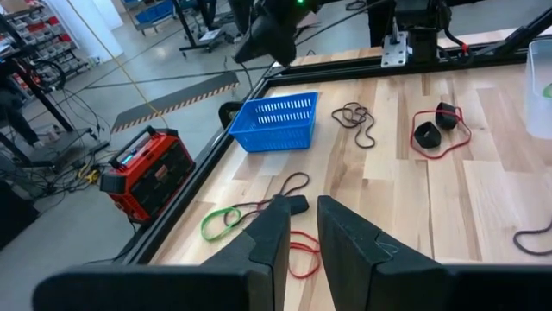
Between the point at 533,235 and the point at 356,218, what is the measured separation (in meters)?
0.322

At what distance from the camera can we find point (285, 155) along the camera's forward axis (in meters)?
0.503

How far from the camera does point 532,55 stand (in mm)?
445

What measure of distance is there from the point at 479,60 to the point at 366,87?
0.218 m

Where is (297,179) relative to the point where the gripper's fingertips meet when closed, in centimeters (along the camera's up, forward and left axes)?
(-1.5, 33.7, -2.1)

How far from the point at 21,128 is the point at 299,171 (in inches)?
129.05

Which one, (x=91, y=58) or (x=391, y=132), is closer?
(x=391, y=132)

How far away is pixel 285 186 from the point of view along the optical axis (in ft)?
1.449

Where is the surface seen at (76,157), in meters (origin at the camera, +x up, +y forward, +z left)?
(0.005, 2.727, 1.992)

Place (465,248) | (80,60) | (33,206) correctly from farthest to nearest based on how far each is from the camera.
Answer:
(80,60) > (33,206) > (465,248)

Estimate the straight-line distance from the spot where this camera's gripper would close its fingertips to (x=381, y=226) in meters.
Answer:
0.269

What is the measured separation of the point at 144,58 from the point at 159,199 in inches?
165.09

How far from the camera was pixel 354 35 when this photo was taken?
2.882 meters

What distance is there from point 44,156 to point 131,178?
184.6 cm

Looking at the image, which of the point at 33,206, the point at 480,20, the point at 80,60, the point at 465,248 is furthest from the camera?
the point at 80,60

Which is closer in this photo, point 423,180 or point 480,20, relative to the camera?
point 423,180

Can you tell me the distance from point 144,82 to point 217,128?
2.219 m

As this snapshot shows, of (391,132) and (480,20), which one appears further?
(480,20)

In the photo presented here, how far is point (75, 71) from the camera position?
5.025 metres

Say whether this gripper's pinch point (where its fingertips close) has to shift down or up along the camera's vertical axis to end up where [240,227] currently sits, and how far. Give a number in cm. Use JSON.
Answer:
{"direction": "down", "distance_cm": 8.0}

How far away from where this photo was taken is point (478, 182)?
35.3cm

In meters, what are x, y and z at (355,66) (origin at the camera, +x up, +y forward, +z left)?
(0.224, 0.678, -0.188)

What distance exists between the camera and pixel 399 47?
2.151 ft

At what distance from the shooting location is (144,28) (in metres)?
5.229

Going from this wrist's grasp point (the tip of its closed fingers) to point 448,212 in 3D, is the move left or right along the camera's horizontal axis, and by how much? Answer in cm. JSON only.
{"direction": "right", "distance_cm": 19.4}

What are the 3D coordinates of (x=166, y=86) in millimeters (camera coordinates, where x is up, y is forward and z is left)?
(923, 3606, 1456)

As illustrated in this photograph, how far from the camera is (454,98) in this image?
498 mm
